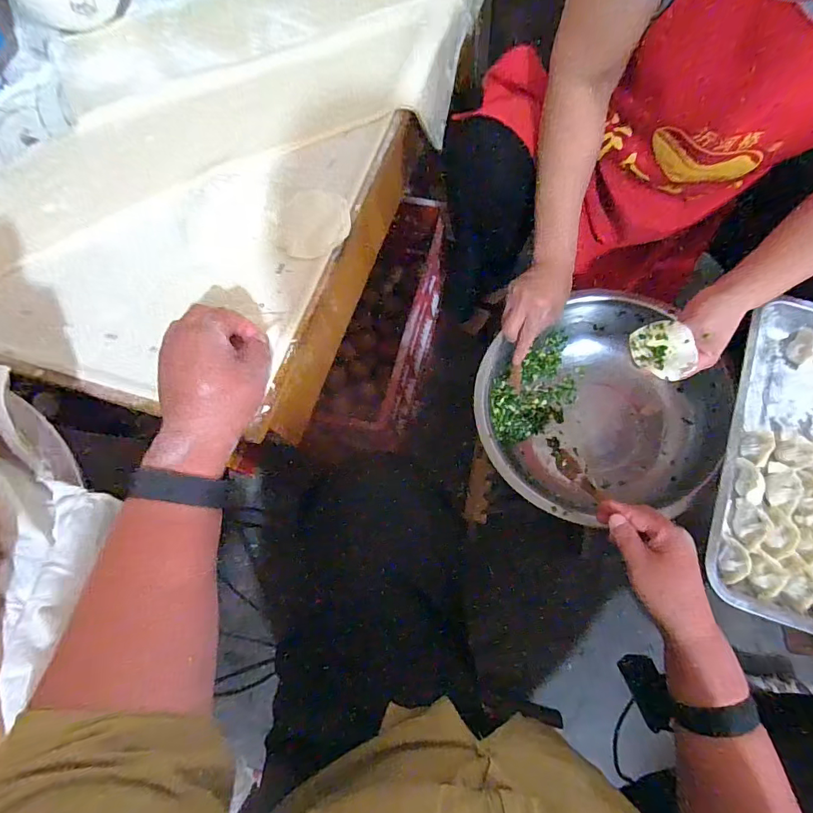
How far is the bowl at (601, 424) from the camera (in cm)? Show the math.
Edge pixels: (473, 409), (733, 409)
Physical span ~ 37.7 cm
Span in the image = 733 - 473 = 260 px
Focal length ~ 440 px
Depth = focal length * physical span / span in the image = 440 * 37.7 / 260 = 63.8 cm
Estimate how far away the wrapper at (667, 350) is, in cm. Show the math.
Edge pixels: (629, 350), (697, 350)
Physical span ~ 8.1 cm
Span in the image = 697 - 629 = 68 px
Depth = focal length * physical span / span in the image = 440 * 8.1 / 68 = 52.4 cm
